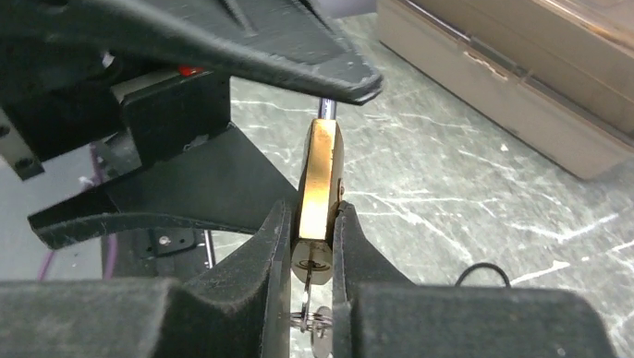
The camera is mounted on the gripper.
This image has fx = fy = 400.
Kindly provide the distance between pixel (258, 144) and pixel (368, 115). Measure in inches.
6.8 in

Figure out whether pixel (551, 278) or pixel (236, 10) is nearer the camera.
pixel (236, 10)

Depth reading at pixel (615, 185) in inches?
21.7 in

Need depth of pixel (277, 178) from the camera. Measure in inches.
7.7 in

Now find how far pixel (236, 10) is from pixel (615, 185). Measure in inches.
25.0 in

how far is pixel (551, 278) from pixel (212, 9) in real life
Measure in inches.
21.0 in

